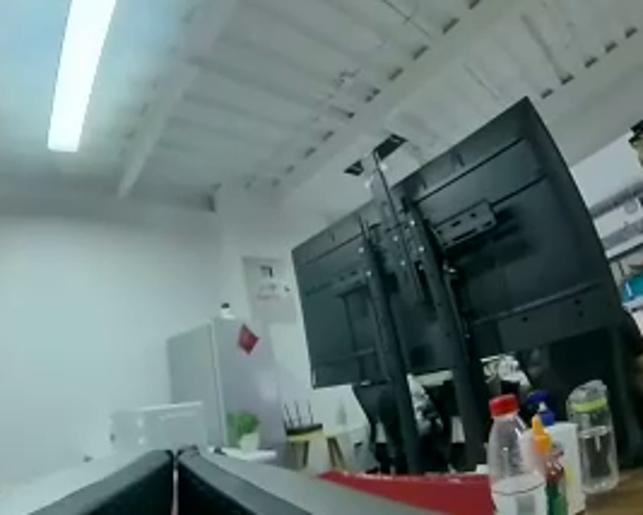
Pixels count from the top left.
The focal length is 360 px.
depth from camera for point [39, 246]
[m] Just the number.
2.129

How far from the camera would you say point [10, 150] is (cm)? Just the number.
205.0

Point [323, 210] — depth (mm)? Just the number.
4516

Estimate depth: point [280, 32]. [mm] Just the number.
2178

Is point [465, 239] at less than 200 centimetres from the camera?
yep

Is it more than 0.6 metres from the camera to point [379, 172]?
yep

